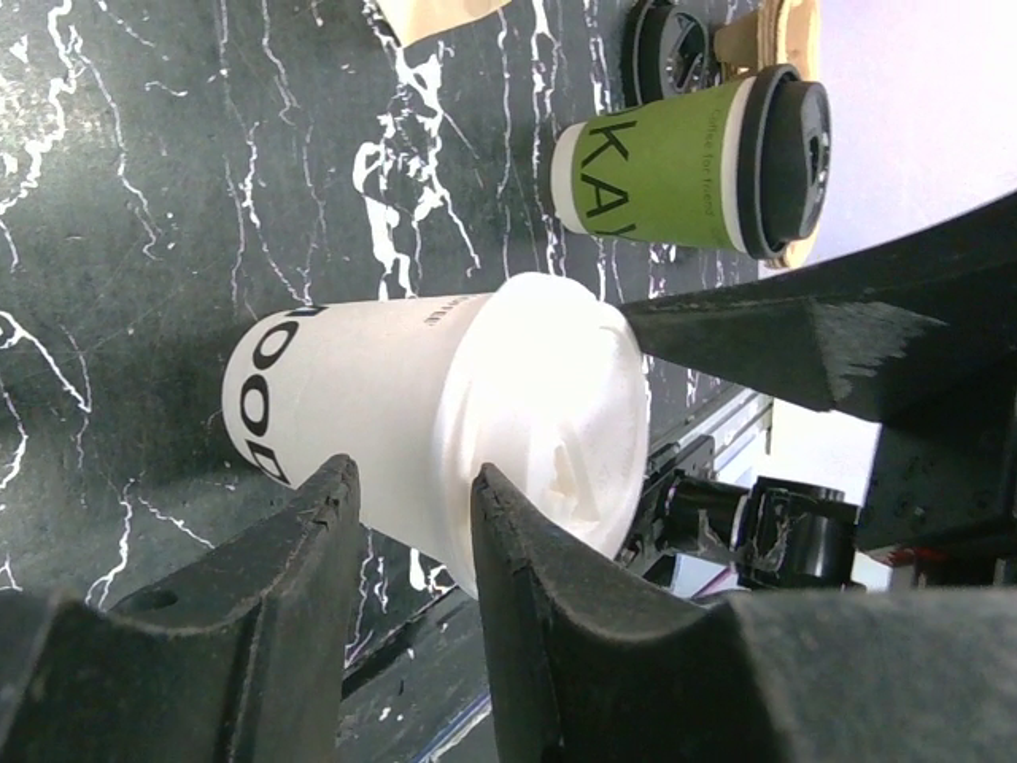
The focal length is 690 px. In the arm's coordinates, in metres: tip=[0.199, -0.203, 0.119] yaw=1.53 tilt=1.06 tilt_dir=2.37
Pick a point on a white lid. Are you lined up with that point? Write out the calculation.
White lid: pixel (545, 401)
Spot straight below the gripper: (155, 407)
Gap right in the picture ≈ 0.042 m
Gap up in the picture ≈ 0.011 m
Picture right, in the arm's axes = (cos(yaw), sin(yaw)) = (cos(1.53), sin(1.53)) = (0.041, 0.999)
Picture up, in the arm's axes = (-sin(yaw), cos(yaw)) = (-0.999, 0.041)
Move = gap right × picture right + gap up × picture up = 0.042 × (0.041, 0.999) + 0.011 × (-0.999, 0.041) = (-0.009, 0.042) m
Goal = tip + move = (0.199, -0.203) + (-0.009, 0.042) = (0.190, -0.161) m
Length of the move = √((-0.009)² + 0.042²) = 0.043 m
Lined up (within 0.02 m)? 0.043 ≥ 0.02, so no
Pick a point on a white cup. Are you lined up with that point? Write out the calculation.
White cup: pixel (437, 385)
Spot straight below the gripper: (155, 407)
Gap right in the picture ≈ 0.018 m
Gap up in the picture ≈ 0.016 m
Picture right, in the arm's axes = (cos(yaw), sin(yaw)) = (cos(1.53), sin(1.53)) = (0.041, 0.999)
Picture up, in the arm's axes = (-sin(yaw), cos(yaw)) = (-0.999, 0.041)
Move = gap right × picture right + gap up × picture up = 0.018 × (0.041, 0.999) + 0.016 × (-0.999, 0.041) = (-0.015, 0.019) m
Goal = tip + move = (0.199, -0.203) + (-0.015, 0.019) = (0.184, -0.184) m
Length of the move = √((-0.015)² + 0.019²) = 0.024 m
Lined up (within 0.02 m)? 0.024 ≥ 0.02, so no
